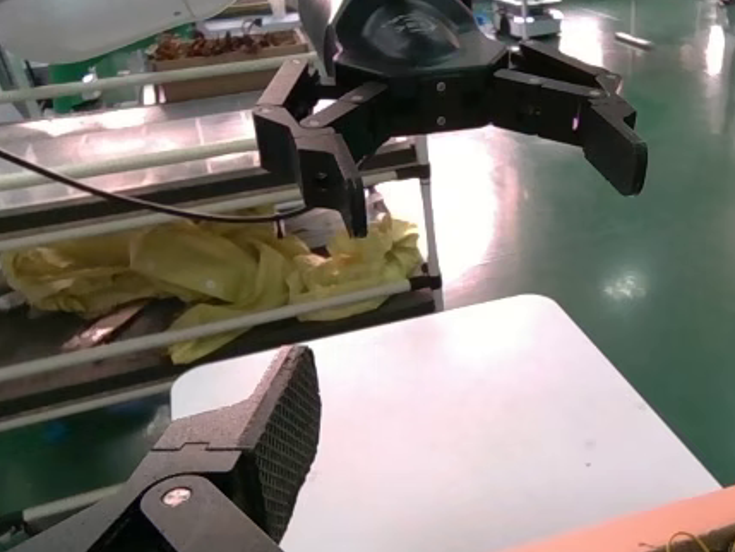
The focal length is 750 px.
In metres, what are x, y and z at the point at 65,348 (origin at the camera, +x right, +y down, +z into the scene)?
(-0.589, 0.149, 1.612)

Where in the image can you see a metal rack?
[117, 215]

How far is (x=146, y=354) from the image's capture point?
1.606m

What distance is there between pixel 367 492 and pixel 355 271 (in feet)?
2.961

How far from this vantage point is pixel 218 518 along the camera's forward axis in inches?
3.89

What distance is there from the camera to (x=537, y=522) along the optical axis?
0.700 m

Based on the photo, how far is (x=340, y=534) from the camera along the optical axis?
28.86 inches

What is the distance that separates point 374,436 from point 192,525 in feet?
2.522

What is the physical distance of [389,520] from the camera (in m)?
0.735

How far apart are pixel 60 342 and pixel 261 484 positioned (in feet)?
5.387

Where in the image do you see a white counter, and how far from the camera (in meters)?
(458, 439), 0.823 meters

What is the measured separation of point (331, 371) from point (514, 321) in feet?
0.843

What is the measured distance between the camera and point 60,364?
1545 mm

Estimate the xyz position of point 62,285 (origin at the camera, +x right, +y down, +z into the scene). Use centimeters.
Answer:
(-62.5, 2.4, 170.5)

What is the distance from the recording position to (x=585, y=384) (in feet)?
2.864

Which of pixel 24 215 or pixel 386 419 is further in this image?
pixel 24 215

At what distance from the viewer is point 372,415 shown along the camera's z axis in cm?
88.4
